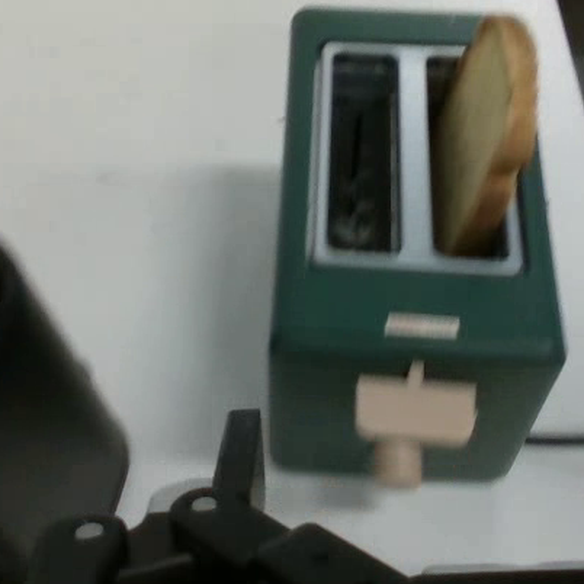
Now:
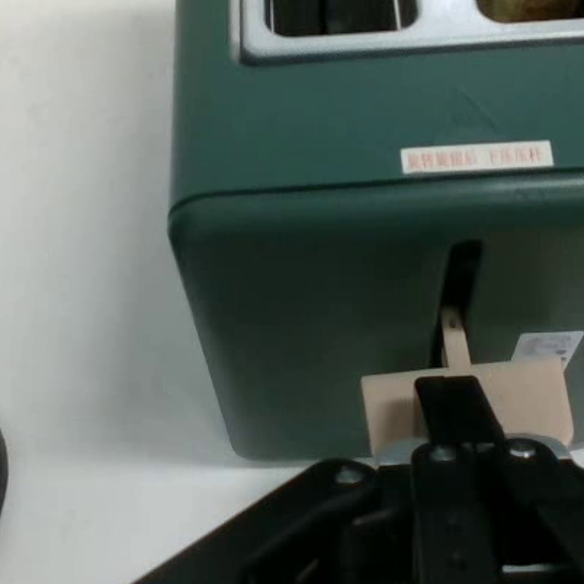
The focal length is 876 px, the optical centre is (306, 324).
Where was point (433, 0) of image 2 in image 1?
[411, 241]
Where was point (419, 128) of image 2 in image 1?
[395, 311]
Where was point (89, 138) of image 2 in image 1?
[190, 252]
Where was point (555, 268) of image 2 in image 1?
[458, 384]
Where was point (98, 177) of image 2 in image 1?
[194, 280]
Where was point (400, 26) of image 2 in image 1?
[393, 251]
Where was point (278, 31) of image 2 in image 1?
[331, 242]
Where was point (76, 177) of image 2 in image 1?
[180, 278]
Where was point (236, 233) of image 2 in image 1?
[302, 353]
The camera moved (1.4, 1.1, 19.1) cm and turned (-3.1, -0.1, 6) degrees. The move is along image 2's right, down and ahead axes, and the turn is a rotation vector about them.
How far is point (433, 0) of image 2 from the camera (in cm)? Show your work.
Match in image 1: (411, 241)
Lens distortion: small
With the camera's turn undone = (411, 241) rotated by (3.1, 0.1, -6) degrees = (401, 182)
Disparity in y = 182 − 0 = 182 px
Pixels from centre = 182 − 324 = -142 px
Depth = (focal length × move down − pixels from centre × move ahead) / disparity = (876 × 1.1 − (-142) × 19.1) / 182 = (963.6 − (-2712.2)) / 182 = 3675.8 / 182 = 20.2 cm
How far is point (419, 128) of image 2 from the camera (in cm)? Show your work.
Match in image 1: (395, 311)
Lens distortion: small
With the camera's turn undone = (395, 311) rotated by (3.1, 0.1, -6) degrees = (392, 254)
Disparity in y = 254 − 128 = 126 px
Pixels from centre = 254 − 324 = -70 px
Depth = (focal length × move down − pixels from centre × move ahead) / disparity = (876 × 1.1 − (-70) × 19.1) / 126 = (963.6 − (-1337)) / 126 = 2300.6 / 126 = 18.3 cm
